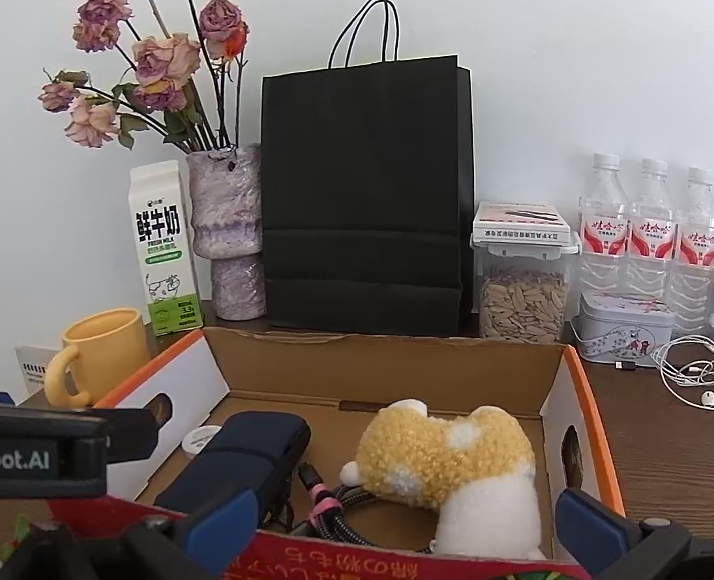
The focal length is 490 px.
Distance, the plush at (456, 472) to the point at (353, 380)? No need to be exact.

~18 centimeters

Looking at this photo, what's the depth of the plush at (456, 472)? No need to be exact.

Around 24 centimeters.

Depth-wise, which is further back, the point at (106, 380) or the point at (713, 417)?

The point at (106, 380) is further away.

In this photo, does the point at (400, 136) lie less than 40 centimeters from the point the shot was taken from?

No.

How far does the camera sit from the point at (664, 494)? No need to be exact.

Somewhere near 27 centimeters.

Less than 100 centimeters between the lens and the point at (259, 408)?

Yes.

